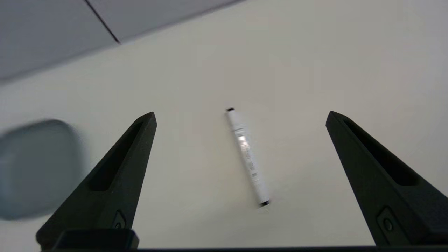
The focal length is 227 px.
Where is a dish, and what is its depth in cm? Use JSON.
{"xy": [35, 168], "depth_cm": 34.1}
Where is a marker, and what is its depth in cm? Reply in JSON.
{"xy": [247, 156], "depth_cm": 35.1}
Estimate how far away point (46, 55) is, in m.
0.38
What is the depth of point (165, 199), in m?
0.34
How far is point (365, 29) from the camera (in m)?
0.41
